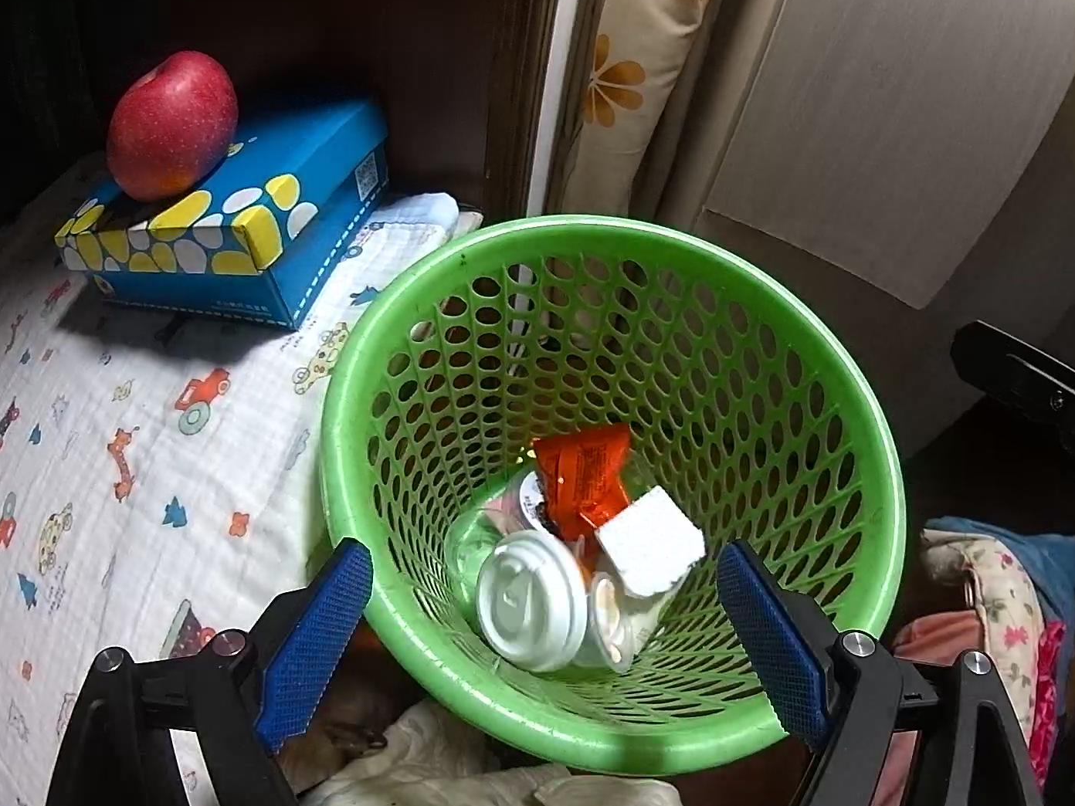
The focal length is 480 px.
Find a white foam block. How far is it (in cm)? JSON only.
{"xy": [649, 542], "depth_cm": 30.6}
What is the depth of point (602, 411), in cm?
37.3
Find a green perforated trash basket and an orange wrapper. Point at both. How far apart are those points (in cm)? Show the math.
Green perforated trash basket: at (812, 349), depth ≈ 23.9 cm
Orange wrapper: at (588, 472), depth ≈ 36.2 cm
Gap across the image ≈ 14.4 cm
Depth gap = 36.2 - 23.9 = 12.3 cm
Straight-line distance = √(gap across the image² + depth gap²) = √(14.4² + 12.3²) = 18.9 cm
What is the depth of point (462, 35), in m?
0.223
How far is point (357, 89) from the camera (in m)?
0.259
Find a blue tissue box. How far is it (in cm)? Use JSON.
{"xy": [247, 225], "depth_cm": 17.9}
